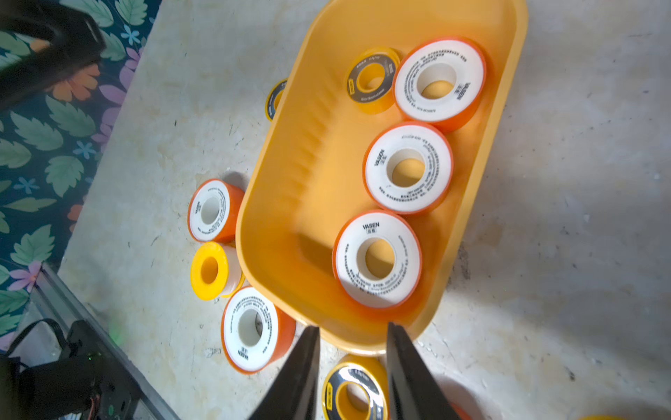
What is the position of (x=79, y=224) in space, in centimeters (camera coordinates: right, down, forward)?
(-52.1, 3.6, 46.0)

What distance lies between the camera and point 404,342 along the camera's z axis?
81 mm

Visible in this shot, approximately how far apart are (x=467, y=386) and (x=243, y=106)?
371mm

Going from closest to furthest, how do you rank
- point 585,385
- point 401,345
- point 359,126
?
1. point 401,345
2. point 585,385
3. point 359,126

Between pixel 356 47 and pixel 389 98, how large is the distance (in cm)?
5.7

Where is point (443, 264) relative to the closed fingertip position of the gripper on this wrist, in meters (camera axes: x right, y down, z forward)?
(0.054, -0.021, 0.034)

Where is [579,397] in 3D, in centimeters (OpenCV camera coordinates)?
(14.3, 10.9, 14.3)

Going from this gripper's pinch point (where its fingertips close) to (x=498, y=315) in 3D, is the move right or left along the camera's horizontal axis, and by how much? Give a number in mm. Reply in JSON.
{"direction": "right", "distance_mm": 108}

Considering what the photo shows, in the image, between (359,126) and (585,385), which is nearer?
(585,385)

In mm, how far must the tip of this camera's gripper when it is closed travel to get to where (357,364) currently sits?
107

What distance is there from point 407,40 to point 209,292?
0.996 feet

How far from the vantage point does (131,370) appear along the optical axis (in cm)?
30.9

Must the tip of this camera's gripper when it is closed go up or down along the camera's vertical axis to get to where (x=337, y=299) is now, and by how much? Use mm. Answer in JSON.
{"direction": "down", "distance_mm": 22}

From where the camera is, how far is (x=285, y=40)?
31.5 cm

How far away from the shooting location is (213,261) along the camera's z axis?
0.849 ft

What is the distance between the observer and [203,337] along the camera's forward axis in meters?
0.27

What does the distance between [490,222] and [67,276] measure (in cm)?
68.1

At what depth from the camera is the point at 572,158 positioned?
0.546ft

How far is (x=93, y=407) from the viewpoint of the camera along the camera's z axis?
293 millimetres

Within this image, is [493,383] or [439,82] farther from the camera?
[439,82]

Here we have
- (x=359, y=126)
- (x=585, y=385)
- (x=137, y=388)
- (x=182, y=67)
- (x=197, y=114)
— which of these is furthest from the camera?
(x=182, y=67)

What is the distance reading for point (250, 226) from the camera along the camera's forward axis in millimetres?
196

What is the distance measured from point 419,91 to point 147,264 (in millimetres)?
418

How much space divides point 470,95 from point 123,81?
0.68 metres

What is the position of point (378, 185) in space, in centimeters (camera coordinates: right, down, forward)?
(2.7, -1.5, 19.1)

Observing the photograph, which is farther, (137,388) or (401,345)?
(137,388)

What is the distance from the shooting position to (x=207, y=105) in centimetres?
36.0
